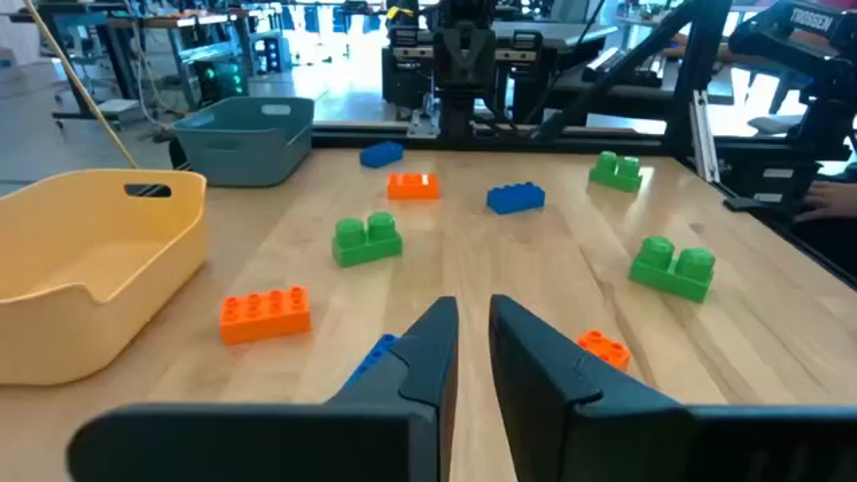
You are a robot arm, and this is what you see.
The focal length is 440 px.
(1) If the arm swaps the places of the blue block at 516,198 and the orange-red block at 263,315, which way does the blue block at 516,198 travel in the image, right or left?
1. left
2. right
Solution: 1.
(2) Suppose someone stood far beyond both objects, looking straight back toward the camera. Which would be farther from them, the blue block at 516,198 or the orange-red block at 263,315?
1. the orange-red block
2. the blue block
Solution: 1.
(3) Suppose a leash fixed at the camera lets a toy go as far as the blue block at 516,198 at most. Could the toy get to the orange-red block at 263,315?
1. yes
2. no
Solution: 1.
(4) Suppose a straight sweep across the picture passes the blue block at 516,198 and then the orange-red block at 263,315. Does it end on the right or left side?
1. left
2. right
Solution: 1.
